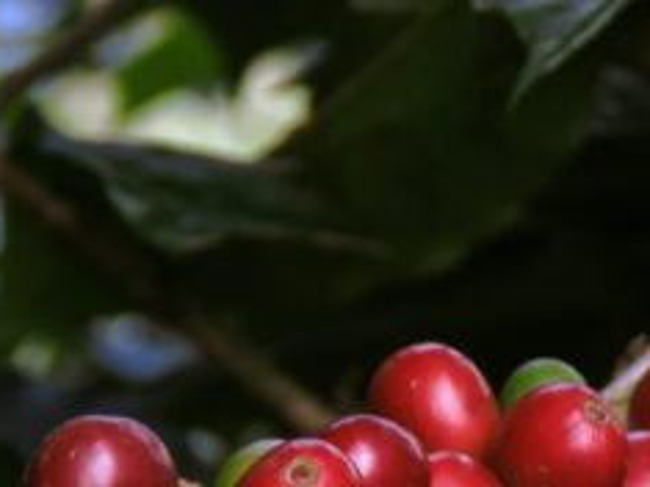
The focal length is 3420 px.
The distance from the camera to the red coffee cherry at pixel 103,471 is 12.9 in.
